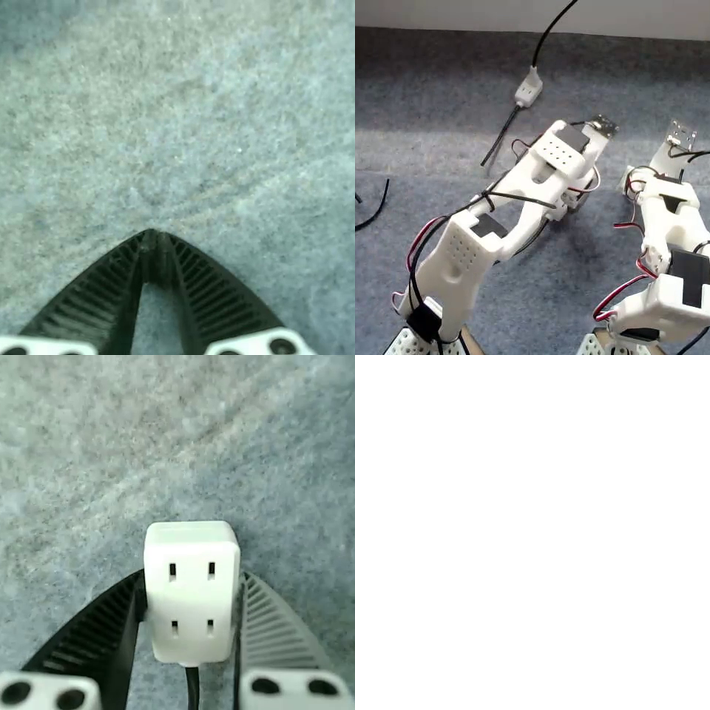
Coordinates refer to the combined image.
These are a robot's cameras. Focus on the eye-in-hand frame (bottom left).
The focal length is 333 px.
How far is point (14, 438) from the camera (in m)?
0.113
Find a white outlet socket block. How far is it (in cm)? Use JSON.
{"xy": [192, 550], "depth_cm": 10.5}
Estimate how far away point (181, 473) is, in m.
0.116
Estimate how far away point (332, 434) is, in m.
0.109
